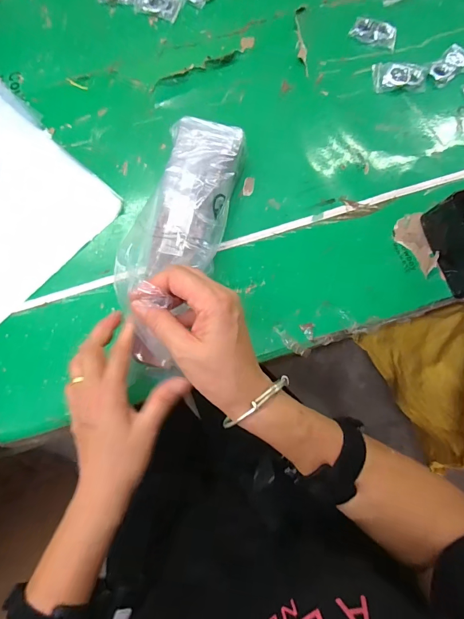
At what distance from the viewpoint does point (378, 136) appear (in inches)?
19.04

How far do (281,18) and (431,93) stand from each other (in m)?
0.24

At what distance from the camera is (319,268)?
0.45 m

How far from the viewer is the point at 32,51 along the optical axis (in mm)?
533

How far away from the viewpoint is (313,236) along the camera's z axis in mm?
457

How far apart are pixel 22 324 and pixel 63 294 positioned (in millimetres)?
60

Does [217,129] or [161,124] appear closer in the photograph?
[217,129]

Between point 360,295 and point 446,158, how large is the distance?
0.22 meters

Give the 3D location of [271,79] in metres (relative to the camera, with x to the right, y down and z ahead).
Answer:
(0.056, -0.323, 0.500)

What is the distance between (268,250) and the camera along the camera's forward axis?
45.3cm

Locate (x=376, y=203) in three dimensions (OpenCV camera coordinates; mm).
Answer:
(187, -138, 463)

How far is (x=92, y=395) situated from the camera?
327 millimetres

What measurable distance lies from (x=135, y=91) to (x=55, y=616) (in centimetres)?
59.5

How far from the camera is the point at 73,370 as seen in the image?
345 millimetres

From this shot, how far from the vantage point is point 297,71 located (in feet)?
1.65

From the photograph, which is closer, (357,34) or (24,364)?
(24,364)

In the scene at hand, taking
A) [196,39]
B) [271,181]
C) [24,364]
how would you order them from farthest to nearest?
[196,39] > [271,181] > [24,364]

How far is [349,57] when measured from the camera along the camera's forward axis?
19.98 inches

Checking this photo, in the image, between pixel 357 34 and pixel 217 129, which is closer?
pixel 217 129

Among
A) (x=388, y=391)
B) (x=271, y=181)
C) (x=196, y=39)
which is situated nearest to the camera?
(x=271, y=181)

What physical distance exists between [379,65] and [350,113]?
84mm

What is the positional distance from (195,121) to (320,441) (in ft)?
1.28

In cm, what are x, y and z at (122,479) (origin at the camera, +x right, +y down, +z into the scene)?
(-9.2, 14.4, 30.2)
